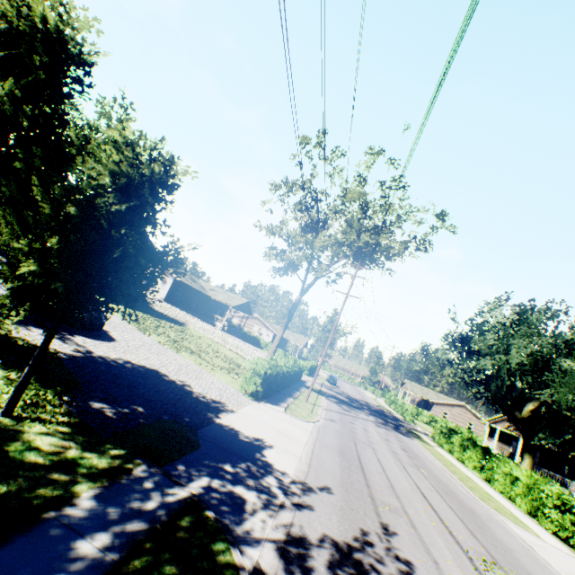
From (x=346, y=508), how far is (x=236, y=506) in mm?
3691

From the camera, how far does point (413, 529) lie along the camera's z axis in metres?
8.55

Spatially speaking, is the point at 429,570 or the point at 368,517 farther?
the point at 368,517

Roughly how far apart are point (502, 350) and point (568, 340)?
7467 millimetres

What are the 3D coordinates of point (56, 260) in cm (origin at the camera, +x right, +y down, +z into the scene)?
(-439, -50, 545)

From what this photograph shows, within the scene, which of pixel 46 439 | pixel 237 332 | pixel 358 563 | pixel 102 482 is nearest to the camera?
pixel 102 482

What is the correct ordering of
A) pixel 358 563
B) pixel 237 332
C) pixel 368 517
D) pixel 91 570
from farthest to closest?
pixel 237 332, pixel 368 517, pixel 358 563, pixel 91 570

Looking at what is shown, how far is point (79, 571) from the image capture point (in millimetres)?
3463

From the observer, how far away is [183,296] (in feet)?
138

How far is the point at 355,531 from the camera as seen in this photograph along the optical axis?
7.08m

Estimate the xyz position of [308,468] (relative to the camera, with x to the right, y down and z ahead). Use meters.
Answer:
(0.71, 6.10, 9.68)

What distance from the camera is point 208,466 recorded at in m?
7.07

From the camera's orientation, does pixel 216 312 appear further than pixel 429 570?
Yes

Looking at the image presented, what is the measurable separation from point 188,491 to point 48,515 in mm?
2392

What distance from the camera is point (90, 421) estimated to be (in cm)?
668

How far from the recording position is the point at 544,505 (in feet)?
51.3

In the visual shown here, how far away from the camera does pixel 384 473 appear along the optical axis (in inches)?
498

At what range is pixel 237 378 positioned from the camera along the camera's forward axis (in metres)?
20.0

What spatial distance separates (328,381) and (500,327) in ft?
112

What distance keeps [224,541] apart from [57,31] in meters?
11.6

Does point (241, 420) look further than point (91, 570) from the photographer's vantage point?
Yes

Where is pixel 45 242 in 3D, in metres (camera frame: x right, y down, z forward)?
(-4.35, -0.81, 5.16)

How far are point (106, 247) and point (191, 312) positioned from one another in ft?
135
